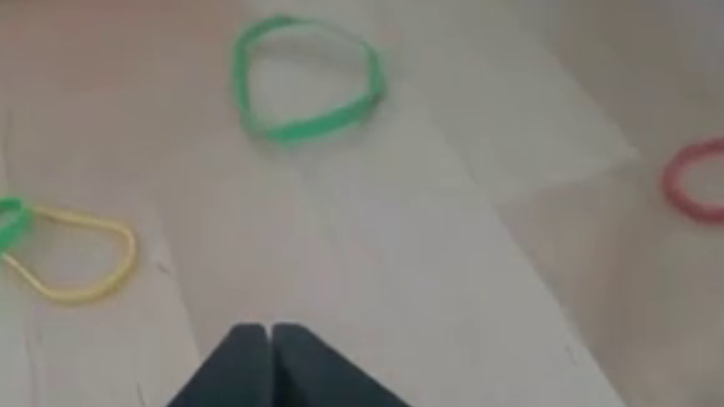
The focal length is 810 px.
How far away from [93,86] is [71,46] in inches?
1.19

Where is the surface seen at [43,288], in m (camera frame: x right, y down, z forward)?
(-0.095, 0.025, 0.231)

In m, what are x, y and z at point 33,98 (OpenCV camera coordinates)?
(-0.124, -0.040, 0.293)

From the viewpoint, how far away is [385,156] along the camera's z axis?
264 mm

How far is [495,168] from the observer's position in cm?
25.8

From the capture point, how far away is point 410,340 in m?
0.218

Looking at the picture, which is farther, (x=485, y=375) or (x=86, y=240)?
(x=86, y=240)

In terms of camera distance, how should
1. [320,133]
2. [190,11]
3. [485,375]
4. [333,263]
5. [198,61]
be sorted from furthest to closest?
[190,11]
[198,61]
[320,133]
[333,263]
[485,375]

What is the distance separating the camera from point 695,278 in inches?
9.04

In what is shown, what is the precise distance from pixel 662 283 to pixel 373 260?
74mm

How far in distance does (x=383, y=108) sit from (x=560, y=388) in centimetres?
11.2

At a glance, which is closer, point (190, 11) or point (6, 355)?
point (6, 355)

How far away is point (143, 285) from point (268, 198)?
4.8 centimetres

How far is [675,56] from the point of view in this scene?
0.948ft

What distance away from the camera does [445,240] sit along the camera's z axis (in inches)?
9.45

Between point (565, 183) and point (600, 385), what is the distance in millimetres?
67

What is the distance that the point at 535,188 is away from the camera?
25.2cm

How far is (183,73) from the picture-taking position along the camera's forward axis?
0.297 meters

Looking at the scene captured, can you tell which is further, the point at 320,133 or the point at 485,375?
the point at 320,133

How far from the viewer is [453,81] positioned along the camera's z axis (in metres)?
0.287

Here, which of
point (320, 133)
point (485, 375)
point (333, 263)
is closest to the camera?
point (485, 375)

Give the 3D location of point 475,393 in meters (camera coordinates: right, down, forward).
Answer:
(0.027, 0.047, 0.208)

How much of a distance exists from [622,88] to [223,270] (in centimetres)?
14.0
